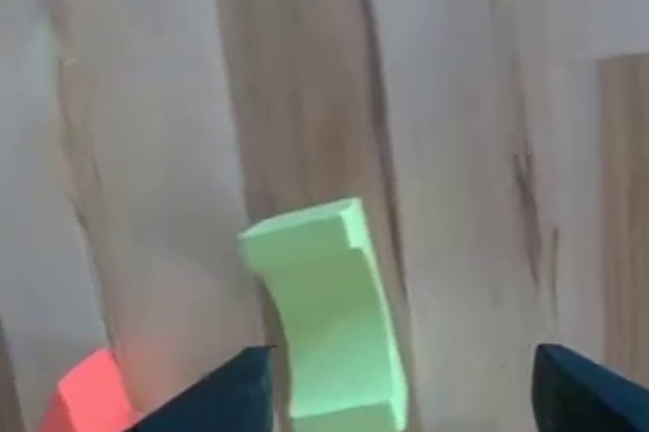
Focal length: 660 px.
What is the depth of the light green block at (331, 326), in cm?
18.7
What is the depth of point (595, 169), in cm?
17.7
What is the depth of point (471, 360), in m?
0.19
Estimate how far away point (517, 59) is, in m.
0.17
